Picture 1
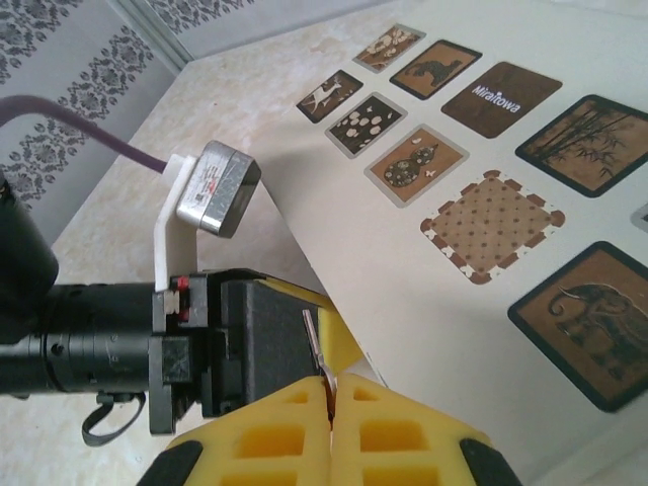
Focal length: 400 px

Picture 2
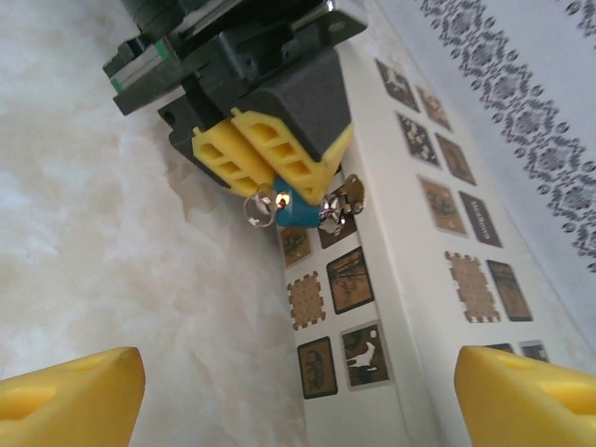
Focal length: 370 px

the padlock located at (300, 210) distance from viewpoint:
6.9 inches
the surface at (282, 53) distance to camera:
5.6 inches
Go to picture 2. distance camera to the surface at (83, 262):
7.5 inches
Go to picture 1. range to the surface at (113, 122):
28.6 inches
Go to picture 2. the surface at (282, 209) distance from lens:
6.8 inches
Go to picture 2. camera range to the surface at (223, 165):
6.7 inches
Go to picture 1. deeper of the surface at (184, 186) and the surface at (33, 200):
The surface at (33, 200)
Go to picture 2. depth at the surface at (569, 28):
17.7 inches
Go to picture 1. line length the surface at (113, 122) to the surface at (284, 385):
28.5 inches
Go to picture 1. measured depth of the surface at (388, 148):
8.0 inches
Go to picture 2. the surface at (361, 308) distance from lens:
7.0 inches
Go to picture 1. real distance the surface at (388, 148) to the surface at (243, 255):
7.7 inches
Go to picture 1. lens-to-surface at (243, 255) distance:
14.1 inches
